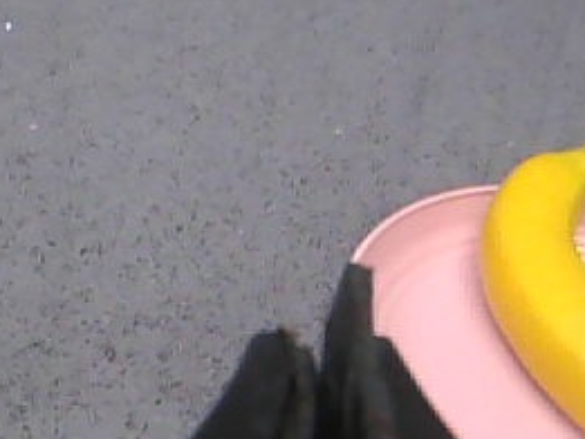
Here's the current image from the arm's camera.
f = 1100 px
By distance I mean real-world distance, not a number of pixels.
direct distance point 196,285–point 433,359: 0.10 m
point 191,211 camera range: 0.51 m
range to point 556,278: 0.43 m
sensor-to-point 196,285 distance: 0.47 m
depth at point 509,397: 0.43 m
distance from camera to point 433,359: 0.44 m
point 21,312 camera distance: 0.45 m
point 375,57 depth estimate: 0.65 m
